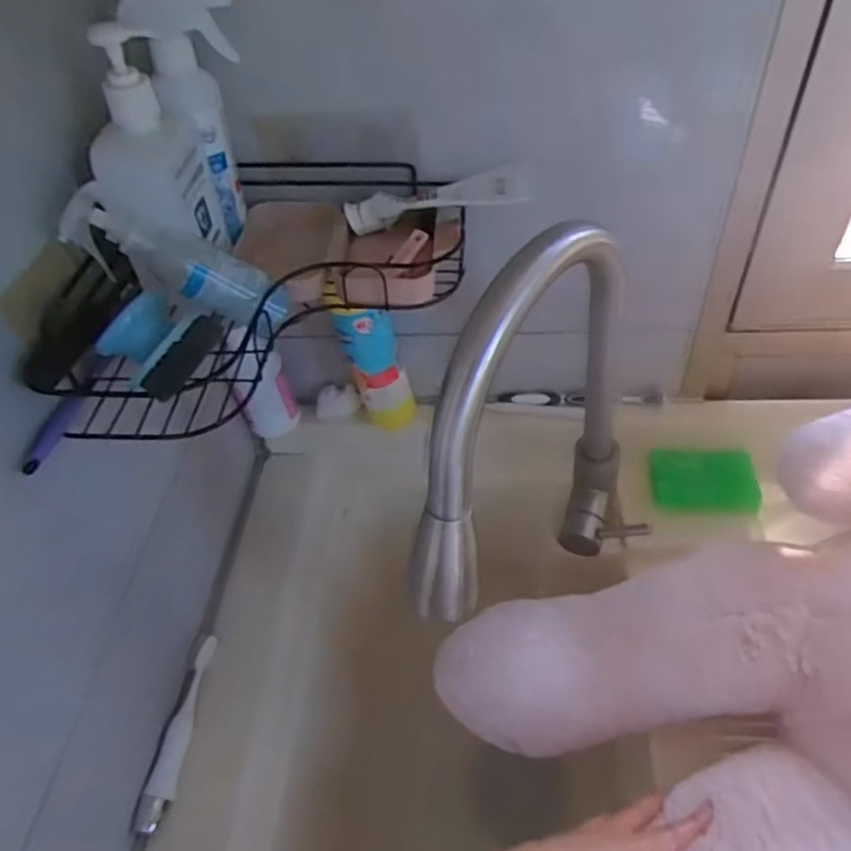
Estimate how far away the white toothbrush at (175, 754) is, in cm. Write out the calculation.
Opposite edges: (215, 637), (137, 850)
Physical span across the view ≈ 21.0 cm
Span in pixels = √((215 - 137)² + (850 - 637)²) = 227 px
Focal length ≈ 670 px
Distance from the camera = focal length × physical span / span in pixels = 670 × 21.0 / 227 = 62.0 cm
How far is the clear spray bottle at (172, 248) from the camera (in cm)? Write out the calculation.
Opposite edges: (65, 208), (282, 321)
Physical span across the view ≈ 18.1 cm
Span in pixels = √((282 - 65)² + (321 - 208)²) = 245 px
Distance from the camera = focal length × physical span / span in pixels = 670 × 18.1 / 245 = 49.5 cm
